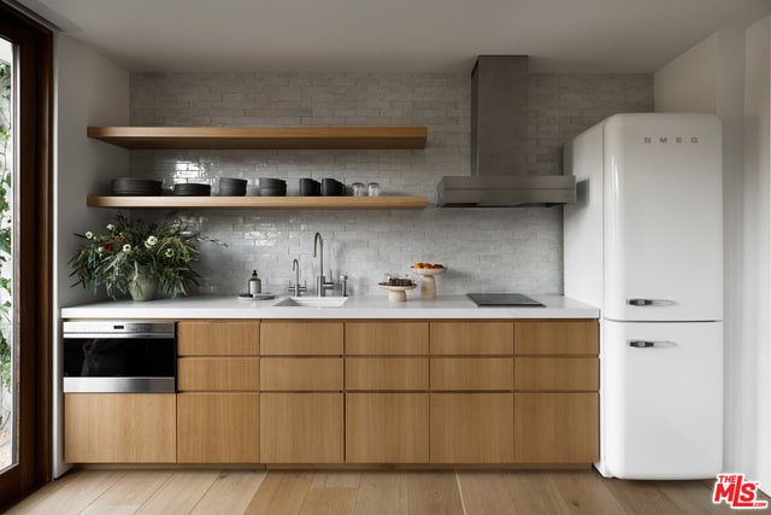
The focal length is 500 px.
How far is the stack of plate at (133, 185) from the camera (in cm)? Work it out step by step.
Edge pixels: (110, 186), (162, 186)
True size ≈ 32.5 cm
Size in pixels = 162 - 110 = 52 px
Depth = focal length · true size / size in pixels = 500 · 32.5 / 52 = 312.5 cm
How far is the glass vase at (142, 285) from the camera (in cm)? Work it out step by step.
Edge pixels: (142, 273), (142, 301)
True size ≈ 17.7 cm
Size in pixels = 301 - 273 = 28 px
Depth = focal length · true size / size in pixels = 500 · 17.7 / 28 = 316.1 cm
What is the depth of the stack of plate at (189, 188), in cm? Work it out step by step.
Edge pixels: (172, 189), (211, 189)
True size ≈ 24.5 cm
Size in pixels = 211 - 172 = 39 px
Depth = focal length · true size / size in pixels = 500 · 24.5 / 39 = 314.1 cm
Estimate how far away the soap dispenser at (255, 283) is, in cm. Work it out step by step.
Edge pixels: (254, 269), (254, 296)
True size ≈ 18.0 cm
Size in pixels = 296 - 269 = 27 px
Depth = focal length · true size / size in pixels = 500 · 18.0 / 27 = 333.3 cm
